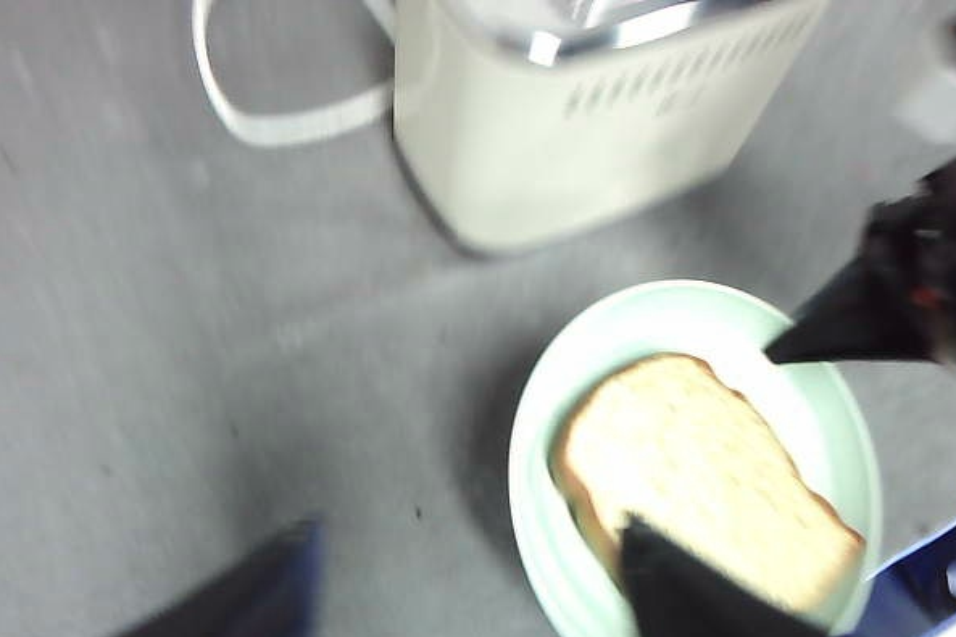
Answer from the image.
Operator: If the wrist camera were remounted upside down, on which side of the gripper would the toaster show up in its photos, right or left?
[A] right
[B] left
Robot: B
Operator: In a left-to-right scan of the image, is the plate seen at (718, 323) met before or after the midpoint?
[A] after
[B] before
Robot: A
